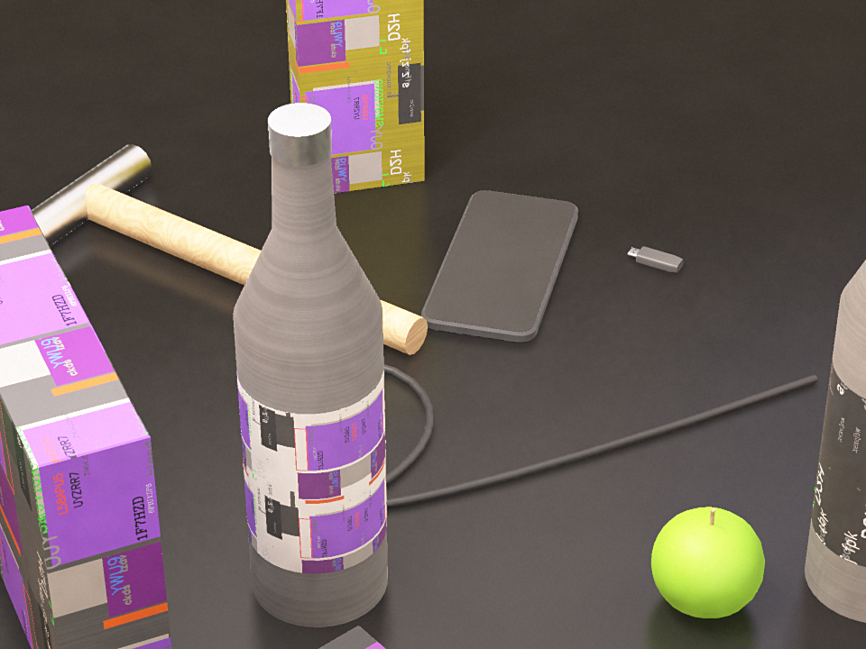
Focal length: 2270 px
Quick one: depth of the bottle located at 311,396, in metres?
1.14
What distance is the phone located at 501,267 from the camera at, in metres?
1.49
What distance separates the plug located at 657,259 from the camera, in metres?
1.50
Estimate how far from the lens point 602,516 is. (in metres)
1.31
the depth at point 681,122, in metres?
1.65
